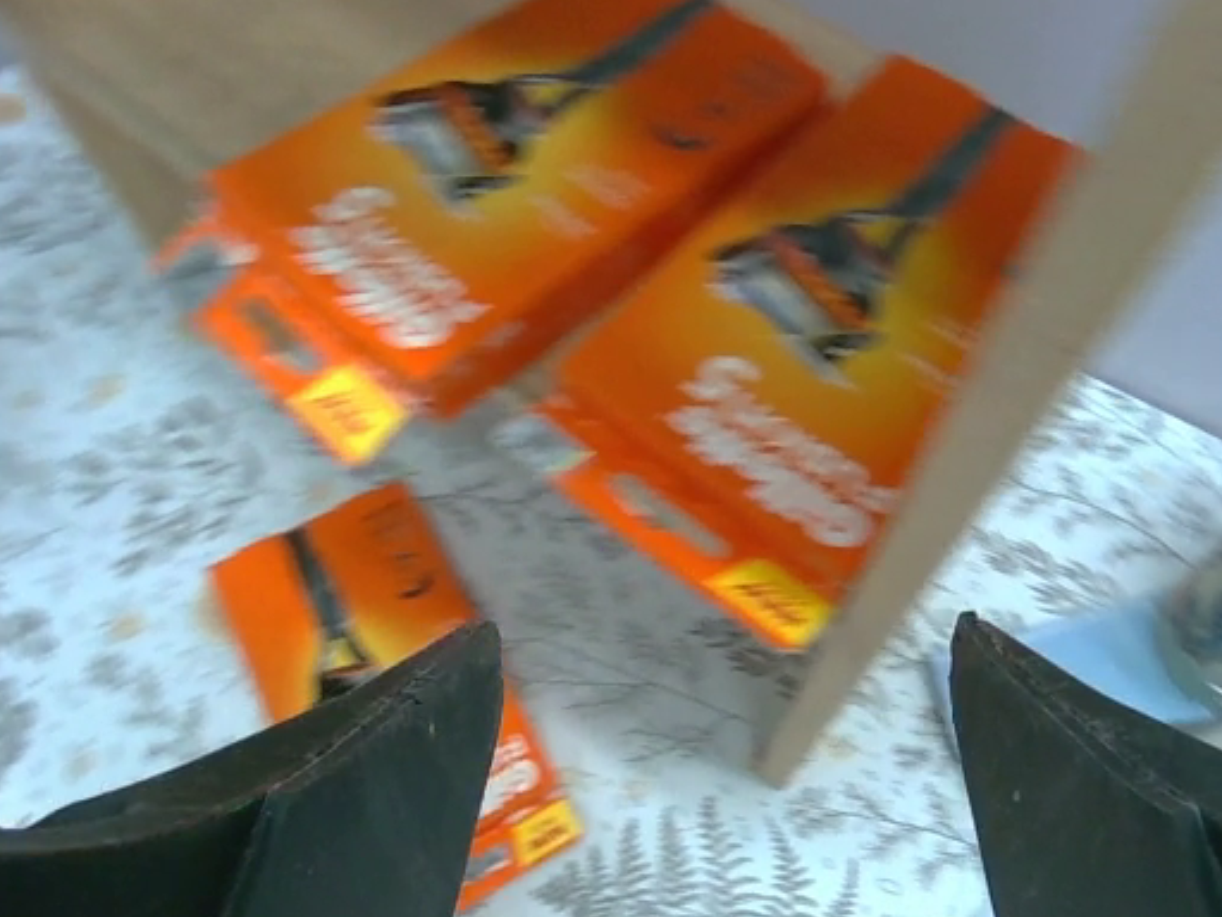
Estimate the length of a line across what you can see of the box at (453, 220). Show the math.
Real size ≈ 20.2 cm
Edges: (231, 354), (767, 32)
Size in pixels = sqrt((767 - 231)^2 + (354 - 32)^2) = 625 px
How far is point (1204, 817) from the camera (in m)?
0.07
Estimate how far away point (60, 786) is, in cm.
41.9
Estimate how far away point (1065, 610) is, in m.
0.49
